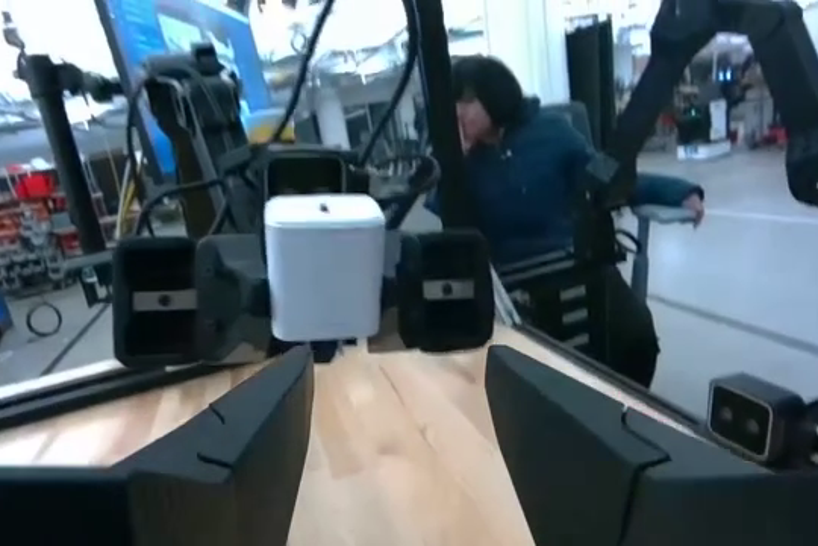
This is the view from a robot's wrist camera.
### How far off are the gripper fingertips from the white cube-like block located at (x=321, y=228)? Give it in mm.
55

